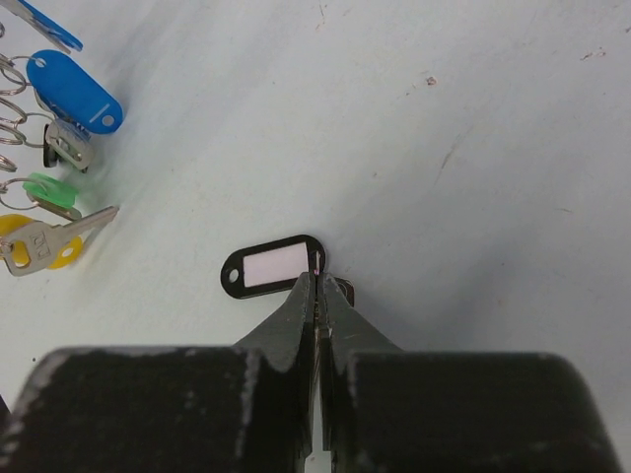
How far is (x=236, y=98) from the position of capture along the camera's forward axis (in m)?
0.20

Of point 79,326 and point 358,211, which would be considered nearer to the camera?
point 358,211

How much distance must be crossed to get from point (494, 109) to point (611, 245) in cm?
6.8

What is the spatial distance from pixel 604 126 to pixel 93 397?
179 mm

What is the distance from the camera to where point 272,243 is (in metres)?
0.17

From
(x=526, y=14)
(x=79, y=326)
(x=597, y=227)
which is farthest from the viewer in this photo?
(x=79, y=326)

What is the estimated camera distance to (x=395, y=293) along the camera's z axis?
0.505 feet

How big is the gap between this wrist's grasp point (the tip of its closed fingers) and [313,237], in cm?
2.4

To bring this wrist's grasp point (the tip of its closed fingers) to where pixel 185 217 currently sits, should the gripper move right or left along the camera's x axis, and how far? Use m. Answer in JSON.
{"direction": "left", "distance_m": 0.066}

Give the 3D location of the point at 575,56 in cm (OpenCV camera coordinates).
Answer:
(10.3, -7.4, 15.4)

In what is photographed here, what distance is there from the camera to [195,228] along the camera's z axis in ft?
0.62

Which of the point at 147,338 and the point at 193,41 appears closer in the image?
the point at 147,338

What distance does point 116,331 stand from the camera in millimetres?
190

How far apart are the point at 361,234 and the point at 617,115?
0.350 ft

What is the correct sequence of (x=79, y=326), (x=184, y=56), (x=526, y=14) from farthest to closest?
1. (x=184, y=56)
2. (x=79, y=326)
3. (x=526, y=14)

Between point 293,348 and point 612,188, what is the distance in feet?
0.44

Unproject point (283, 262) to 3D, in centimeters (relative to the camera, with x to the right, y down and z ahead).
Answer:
(-1.6, 1.0, 16.7)

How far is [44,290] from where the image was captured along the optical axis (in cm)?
21.0

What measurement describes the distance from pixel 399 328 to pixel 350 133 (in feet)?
0.29

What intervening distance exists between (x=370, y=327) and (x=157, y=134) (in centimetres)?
17.6

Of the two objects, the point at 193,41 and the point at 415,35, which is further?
the point at 193,41

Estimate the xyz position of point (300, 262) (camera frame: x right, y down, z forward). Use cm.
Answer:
(-0.8, 1.0, 16.4)

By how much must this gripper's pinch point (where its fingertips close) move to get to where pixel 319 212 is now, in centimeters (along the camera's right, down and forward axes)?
(0.1, -2.9, 2.3)

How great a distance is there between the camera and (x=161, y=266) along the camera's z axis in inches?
7.51

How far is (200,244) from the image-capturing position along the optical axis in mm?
187

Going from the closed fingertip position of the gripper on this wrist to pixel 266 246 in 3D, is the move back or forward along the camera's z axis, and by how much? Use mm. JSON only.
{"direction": "forward", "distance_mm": 22}

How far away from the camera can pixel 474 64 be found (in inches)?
6.54
